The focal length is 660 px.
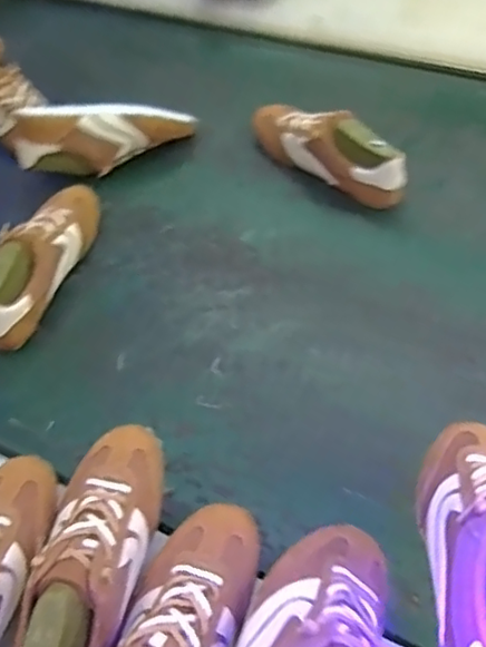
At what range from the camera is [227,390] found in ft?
2.46

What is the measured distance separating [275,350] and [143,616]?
13.76 inches

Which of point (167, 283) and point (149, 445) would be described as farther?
point (167, 283)

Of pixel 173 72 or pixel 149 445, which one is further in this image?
pixel 173 72

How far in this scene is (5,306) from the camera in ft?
2.51

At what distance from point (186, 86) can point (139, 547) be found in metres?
0.81

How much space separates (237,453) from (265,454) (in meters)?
0.03

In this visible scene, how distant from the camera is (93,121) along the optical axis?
921 mm

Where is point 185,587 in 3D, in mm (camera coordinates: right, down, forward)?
(-45, 205, 518)

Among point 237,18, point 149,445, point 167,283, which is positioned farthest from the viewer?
point 237,18

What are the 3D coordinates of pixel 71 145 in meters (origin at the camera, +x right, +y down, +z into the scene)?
(-0.243, -0.254, 0.928)

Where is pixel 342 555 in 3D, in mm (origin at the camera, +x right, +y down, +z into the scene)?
(77, 178, 514)

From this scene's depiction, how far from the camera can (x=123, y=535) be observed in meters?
0.55

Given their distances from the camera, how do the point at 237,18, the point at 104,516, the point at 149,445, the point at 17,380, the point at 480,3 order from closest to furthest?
1. the point at 104,516
2. the point at 149,445
3. the point at 17,380
4. the point at 480,3
5. the point at 237,18

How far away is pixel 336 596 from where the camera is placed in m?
0.46

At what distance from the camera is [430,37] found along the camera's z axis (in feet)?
3.61

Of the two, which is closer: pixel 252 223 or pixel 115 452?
pixel 115 452

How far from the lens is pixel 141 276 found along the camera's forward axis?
86.7 centimetres

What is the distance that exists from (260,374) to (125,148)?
424 millimetres

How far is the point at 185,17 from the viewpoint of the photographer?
3.923 ft

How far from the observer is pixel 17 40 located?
1.17 metres

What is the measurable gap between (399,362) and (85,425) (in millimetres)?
366

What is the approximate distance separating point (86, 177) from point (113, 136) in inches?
3.00
